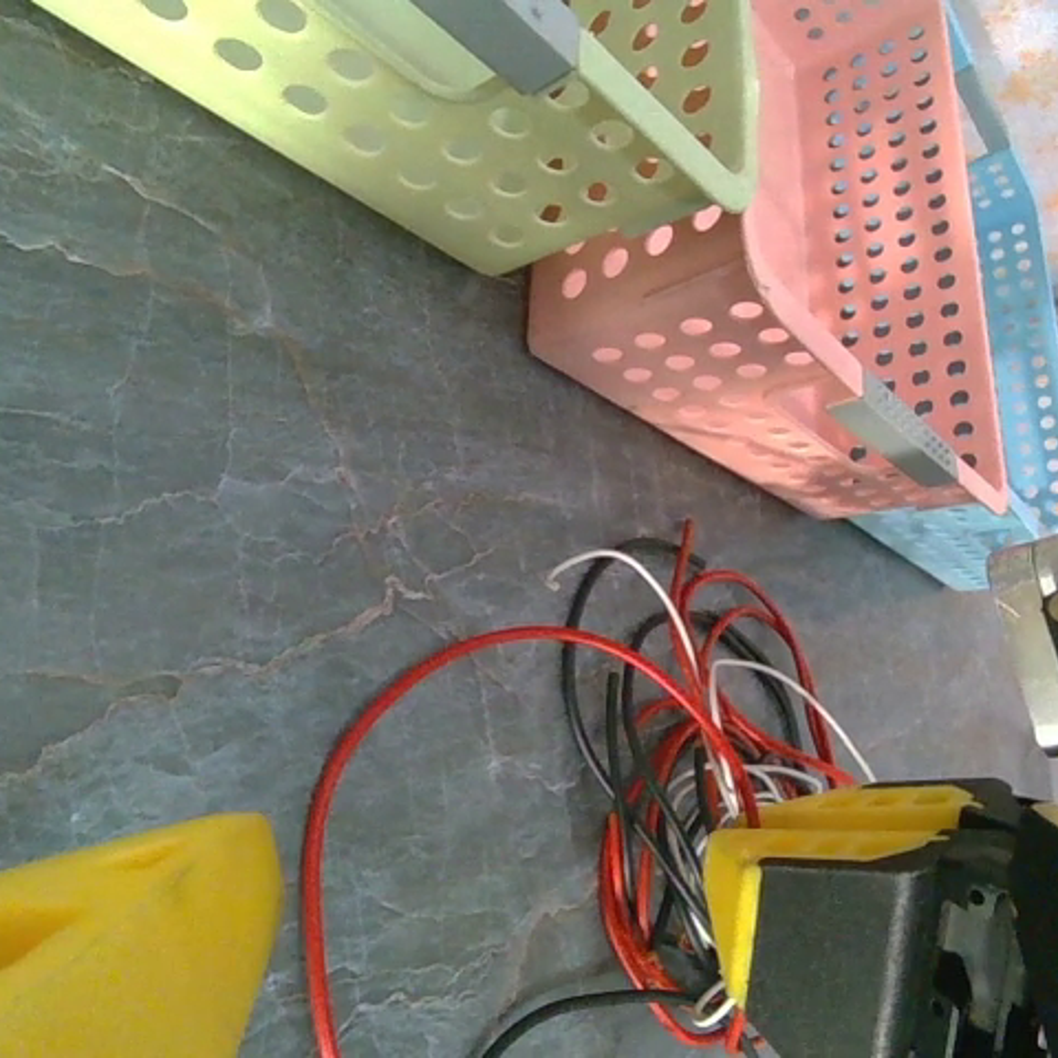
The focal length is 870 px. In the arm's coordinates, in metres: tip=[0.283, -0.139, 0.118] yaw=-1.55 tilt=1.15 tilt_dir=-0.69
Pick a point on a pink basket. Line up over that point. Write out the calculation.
Pink basket: pixel (801, 340)
Going straight down, the gripper lands at: (147, 839)
Error right in the image ≈ 0.100 m
Error up in the image ≈ 0.117 m
Image right, in the arm's axes = (cos(yaw), sin(yaw)) = (cos(-1.55), sin(-1.55)) = (0.021, -1.000)
Image up, in the arm's axes = (-sin(yaw), cos(yaw)) = (1.000, 0.021)
Move = error right × image right + error up × image up = 0.100 × (0.021, -1.000) + 0.117 × (1.000, 0.021) = (0.119, -0.098) m
Goal = tip + move = (0.283, -0.139) + (0.119, -0.098) = (0.402, -0.237) m
Distance to move = √(0.119² + (-0.098)²) = 0.154 m
Lined up before moving (within 0.02 m)? 0.154 ≥ 0.02, so no
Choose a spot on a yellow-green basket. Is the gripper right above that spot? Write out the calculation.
Yellow-green basket: pixel (497, 175)
Going straight down, the gripper lands at: (147, 839)
Error right in the image ≈ 0.034 m
Error up in the image ≈ 0.143 m
Image right, in the arm's axes = (cos(yaw), sin(yaw)) = (cos(-1.55), sin(-1.55)) = (0.021, -1.000)
Image up, in the arm's axes = (-sin(yaw), cos(yaw)) = (1.000, 0.021)
Move = error right × image right + error up × image up = 0.034 × (0.021, -1.000) + 0.143 × (1.000, 0.021) = (0.144, -0.031) m
Goal = tip + move = (0.283, -0.139) + (0.144, -0.031) = (0.427, -0.170) m
Distance to move = √(0.144² + (-0.031)²) = 0.147 m
Lined up (within 0.02 m)? 0.147 ≥ 0.02, so no
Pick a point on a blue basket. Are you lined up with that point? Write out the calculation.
Blue basket: pixel (946, 541)
Going straight down, the gripper lands at: (147, 839)
Error right in the image ≈ 0.358 m
Error up in the image ≈ 0.135 m
Image right, in the arm's axes = (cos(yaw), sin(yaw)) = (cos(-1.55), sin(-1.55)) = (0.021, -1.000)
Image up, in the arm's axes = (-sin(yaw), cos(yaw)) = (1.000, 0.021)
Move = error right × image right + error up × image up = 0.358 × (0.021, -1.000) + 0.135 × (1.000, 0.021) = (0.143, -0.355) m
Goal = tip + move = (0.283, -0.139) + (0.143, -0.355) = (0.426, -0.494) m
Distance to move = √(0.143² + (-0.355)²) = 0.383 m
Lined up (within 0.02 m)? 0.383 ≥ 0.02, so no
